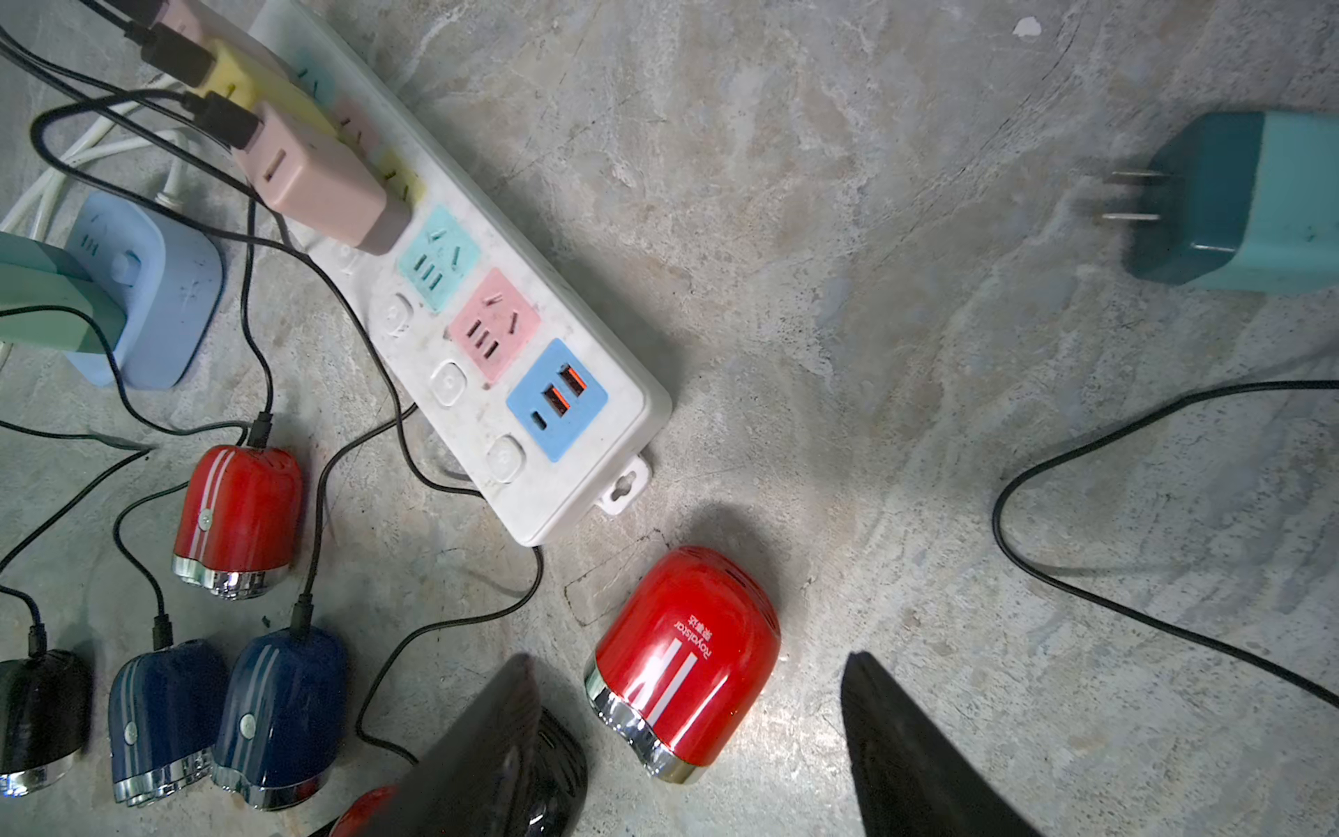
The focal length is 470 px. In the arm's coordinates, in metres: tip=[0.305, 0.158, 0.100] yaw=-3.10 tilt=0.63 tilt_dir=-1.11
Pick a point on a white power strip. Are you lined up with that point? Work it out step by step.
White power strip: at (546, 408)
Where the gripper would land if lowered straight down: (742, 588)
Gap right in the picture ≈ -0.075 m
Gap up in the picture ≈ 0.061 m
Picture right, in the arm's axes = (cos(yaw), sin(yaw)) = (cos(-3.10), sin(-3.10)) = (-0.999, -0.042)
Picture up, in the arm's axes = (-sin(yaw), cos(yaw)) = (0.042, -0.999)
Move = gap right × picture right + gap up × picture up = -0.075 × (-0.999, -0.042) + 0.061 × (0.042, -0.999) = (0.077, -0.058) m
Target = tip + move = (0.305, 0.158) + (0.077, -0.058) = (0.382, 0.100) m
Length of the move = √(0.077² + (-0.058)²) = 0.096 m
Lined up (within 0.02 m)? 0.096 ≥ 0.02, so no
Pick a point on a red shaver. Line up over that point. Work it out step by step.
Red shaver: at (685, 655)
Where the gripper would land if lowered straight down: (742, 588)
Gap right in the picture ≈ -0.019 m
Gap up in the picture ≈ -0.020 m
Picture right, in the arm's axes = (cos(yaw), sin(yaw)) = (cos(-3.10), sin(-3.10)) = (-0.999, -0.042)
Picture up, in the arm's axes = (-sin(yaw), cos(yaw)) = (0.042, -0.999)
Move = gap right × picture right + gap up × picture up = -0.019 × (-0.999, -0.042) + (-0.020) × (0.042, -0.999) = (0.018, 0.021) m
Target = tip + move = (0.305, 0.158) + (0.018, 0.021) = (0.323, 0.179) m
Length of the move = √(0.018² + 0.021²) = 0.028 m
Lined up to begin with (within 0.02 m)? 0.028 ≥ 0.02, so no
